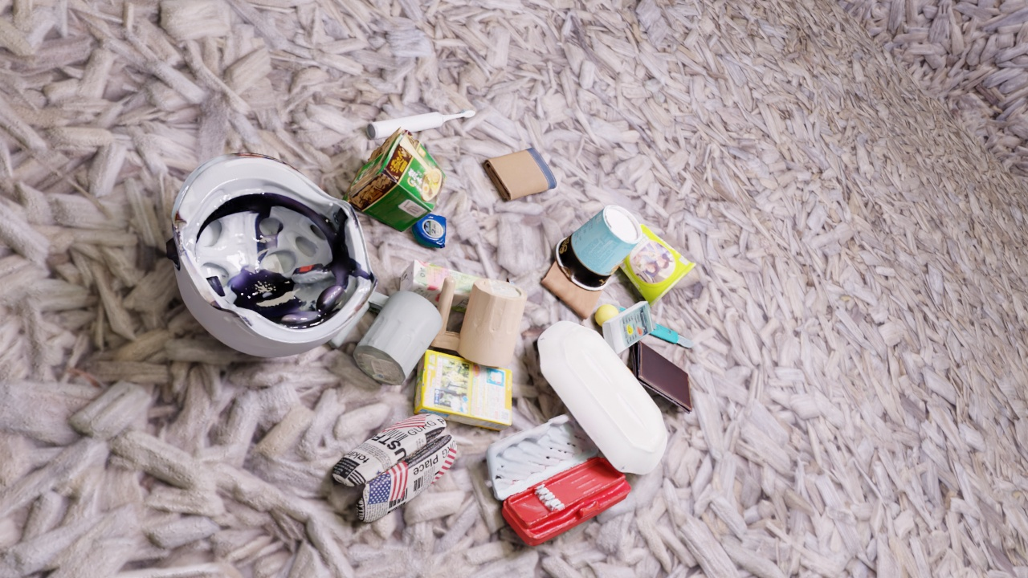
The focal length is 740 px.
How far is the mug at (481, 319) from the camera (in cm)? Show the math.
Edges: (488, 278), (472, 362)
Physical size: about 12.1 cm
Apparent size = sqrt((488 - 472)^2 + (362 - 278)^2) = 86 px
Depth = focal length * physical size / apparent size = 740 * 12.1 / 86 = 104.1 cm
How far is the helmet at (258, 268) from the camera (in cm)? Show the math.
Edges: (167, 254), (369, 256)
Physical size: about 24.6 cm
Apparent size = sqrt((369 - 167)^2 + (256 - 254)^2) = 202 px
Depth = focal length * physical size / apparent size = 740 * 24.6 / 202 = 90.1 cm
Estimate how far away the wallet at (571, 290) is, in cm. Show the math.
Edges: (545, 274), (595, 307)
Physical size: about 10.2 cm
Apparent size = sqrt((595 - 545)^2 + (307 - 274)^2) = 60 px
Depth = focal length * physical size / apparent size = 740 * 10.2 / 60 = 125.8 cm
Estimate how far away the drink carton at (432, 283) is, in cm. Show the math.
Edges: (402, 275), (469, 294)
Physical size: about 10.4 cm
Apparent size = sqrt((469 - 402)^2 + (294 - 275)^2) = 70 px
Depth = focal length * physical size / apparent size = 740 * 10.4 / 70 = 109.9 cm
